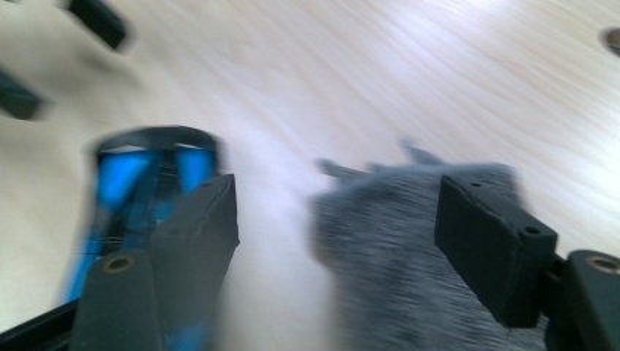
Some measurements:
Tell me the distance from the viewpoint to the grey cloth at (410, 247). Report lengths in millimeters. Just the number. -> 175
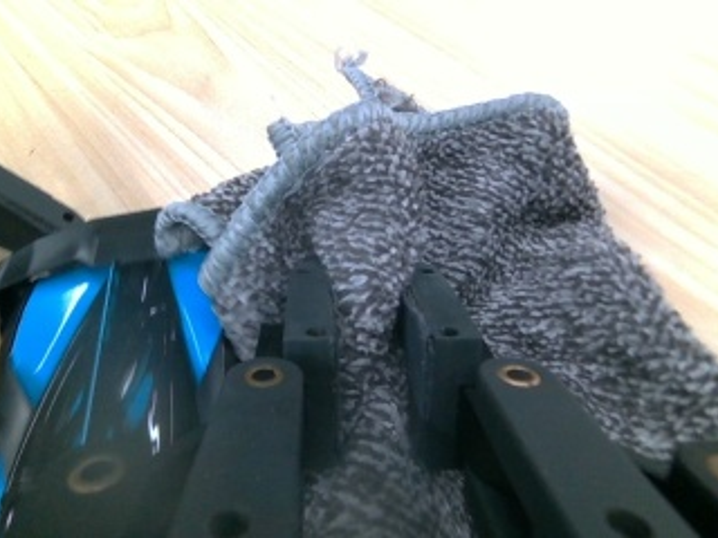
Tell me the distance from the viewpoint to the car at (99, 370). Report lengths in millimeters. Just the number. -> 106
